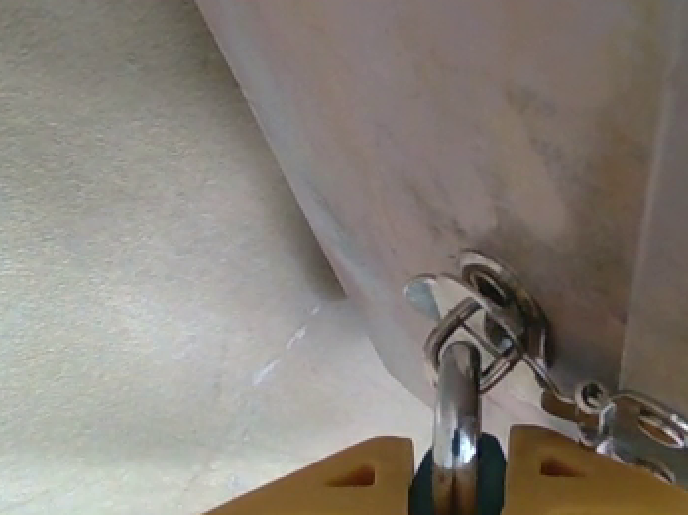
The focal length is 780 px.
I want to know how far the surface at 46,12 is from the camera. I need it in cm.
=> 10.6 cm
Please report the distance between the lens and the surface at 568,228. I need it in cm.
=> 6.9 cm
Estimate the camera's range to the surface at 254,179. I need it in cm.
=> 15.1 cm
